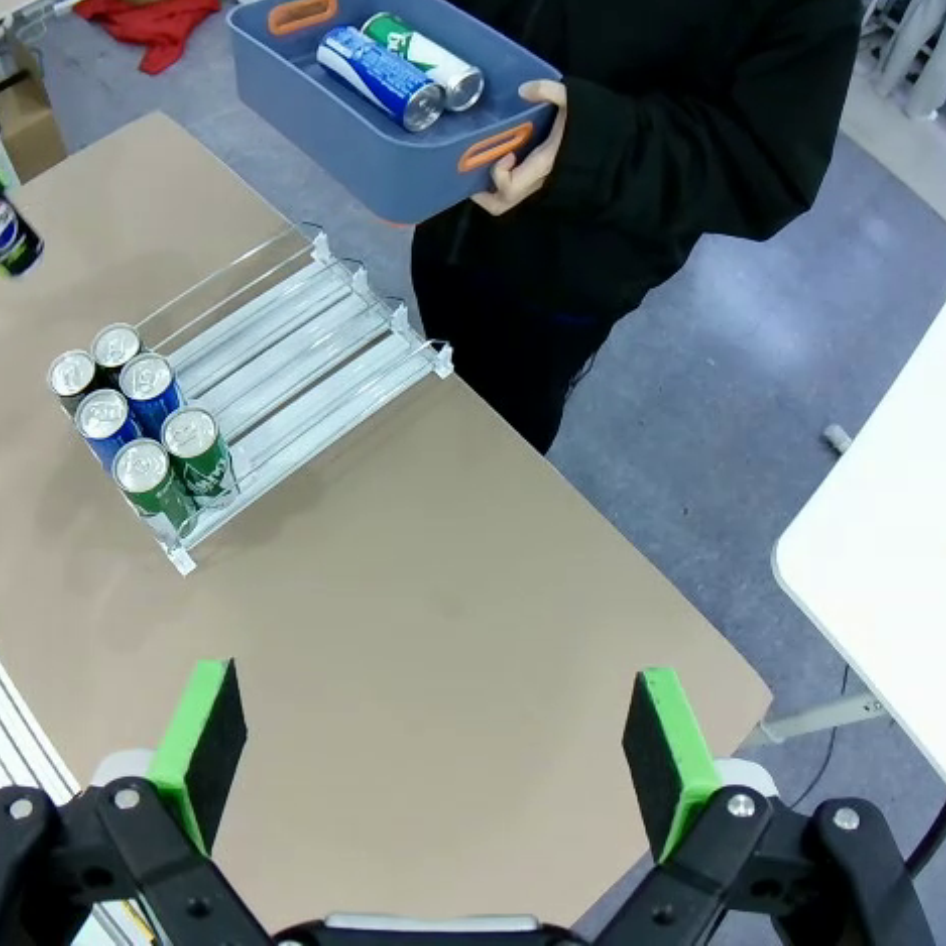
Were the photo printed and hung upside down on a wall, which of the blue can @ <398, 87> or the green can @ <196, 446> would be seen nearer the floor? the blue can
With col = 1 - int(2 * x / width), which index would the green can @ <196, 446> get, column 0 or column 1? column 1
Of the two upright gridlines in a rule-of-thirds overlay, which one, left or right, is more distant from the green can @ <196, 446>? right
